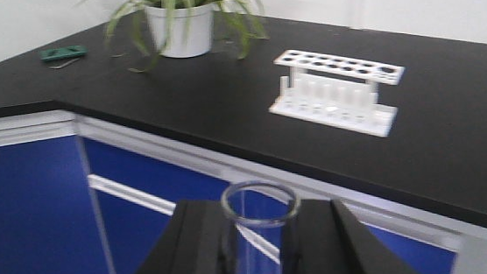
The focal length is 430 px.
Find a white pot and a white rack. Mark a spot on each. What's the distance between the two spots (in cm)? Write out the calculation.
White pot: pixel (191, 35), depth ≈ 104.8 cm
White rack: pixel (339, 102), depth ≈ 78.8 cm
Offset across the image ≈ 35.2 cm
Depth offset = 104.8 − 78.8 = 26.0 cm
Distance = √(offset across the image² + depth offset²) = √(35.2² + 26.0²) = 43.8 cm
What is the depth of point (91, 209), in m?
1.071
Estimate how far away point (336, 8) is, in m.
1.304
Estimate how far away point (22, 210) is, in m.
1.014
